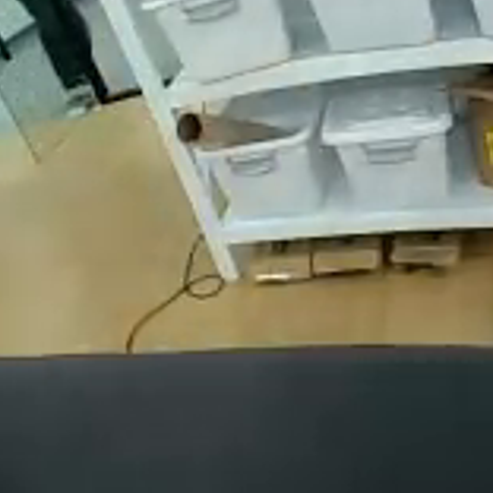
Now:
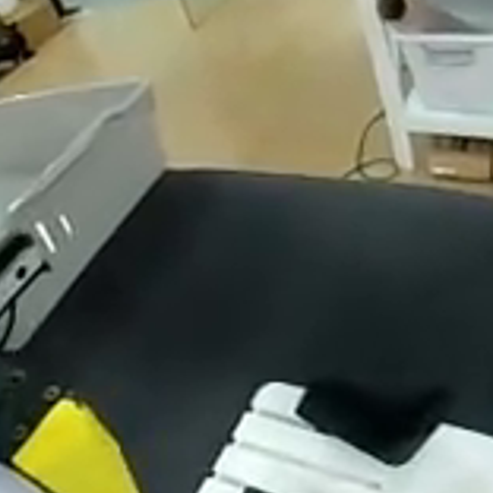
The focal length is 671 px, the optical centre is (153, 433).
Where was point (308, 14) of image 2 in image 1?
[143, 135]
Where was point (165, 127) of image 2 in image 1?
[11, 269]
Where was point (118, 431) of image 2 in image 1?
out of view
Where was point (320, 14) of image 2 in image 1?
[148, 136]
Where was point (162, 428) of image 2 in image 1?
out of view
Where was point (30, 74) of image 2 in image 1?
out of view
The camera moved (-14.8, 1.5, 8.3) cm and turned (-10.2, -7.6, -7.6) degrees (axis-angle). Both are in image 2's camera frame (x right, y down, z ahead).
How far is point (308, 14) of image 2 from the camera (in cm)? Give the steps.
Match in image 1: (143, 135)
Lens distortion: too large to triangulate
Estimated depth: about 249.4 cm
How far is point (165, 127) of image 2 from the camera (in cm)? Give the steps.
Match in image 1: (11, 269)
Lens distortion: too large to triangulate
Estimated depth: about 224.9 cm
